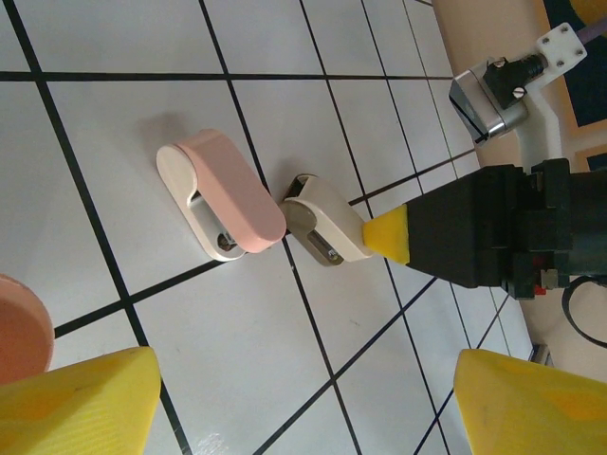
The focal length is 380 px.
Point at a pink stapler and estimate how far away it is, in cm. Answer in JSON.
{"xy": [228, 194], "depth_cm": 16.5}
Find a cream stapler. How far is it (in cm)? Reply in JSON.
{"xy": [327, 227], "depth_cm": 22.6}
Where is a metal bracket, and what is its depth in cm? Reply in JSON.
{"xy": [484, 95], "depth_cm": 20.6}
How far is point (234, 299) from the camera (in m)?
0.20
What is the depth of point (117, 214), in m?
0.17
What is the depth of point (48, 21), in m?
0.16
